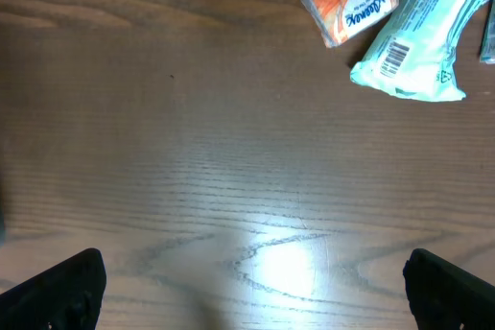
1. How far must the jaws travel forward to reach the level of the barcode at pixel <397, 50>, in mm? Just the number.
157
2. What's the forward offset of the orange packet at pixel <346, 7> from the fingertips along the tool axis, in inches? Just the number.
6.3
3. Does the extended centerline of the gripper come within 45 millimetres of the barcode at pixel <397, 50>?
No.
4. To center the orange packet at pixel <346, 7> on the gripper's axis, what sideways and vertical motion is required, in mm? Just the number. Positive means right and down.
[64, -72]
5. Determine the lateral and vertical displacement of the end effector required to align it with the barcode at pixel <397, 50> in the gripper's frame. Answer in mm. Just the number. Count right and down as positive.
[102, -45]
